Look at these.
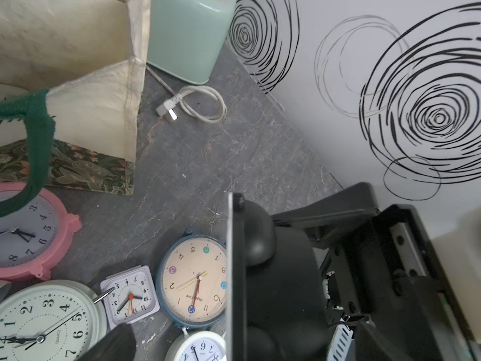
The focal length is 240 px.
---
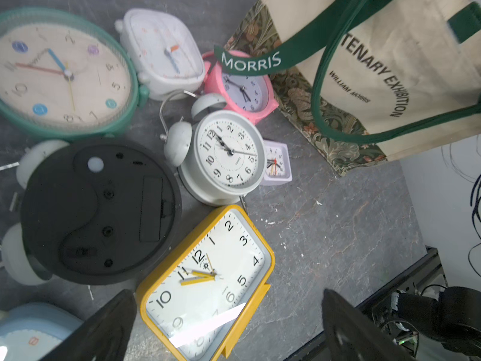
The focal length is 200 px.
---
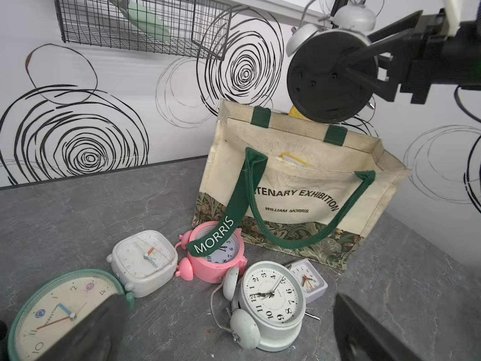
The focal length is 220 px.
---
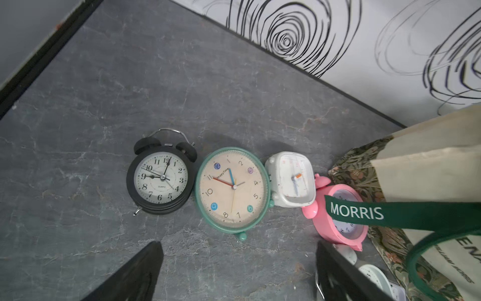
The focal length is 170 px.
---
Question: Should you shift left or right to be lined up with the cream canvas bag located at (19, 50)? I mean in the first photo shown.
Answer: Left.

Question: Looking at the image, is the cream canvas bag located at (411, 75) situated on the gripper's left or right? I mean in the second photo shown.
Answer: Right.

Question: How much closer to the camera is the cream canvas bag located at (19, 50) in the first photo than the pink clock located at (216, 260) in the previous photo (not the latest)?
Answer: 14.2 centimeters.

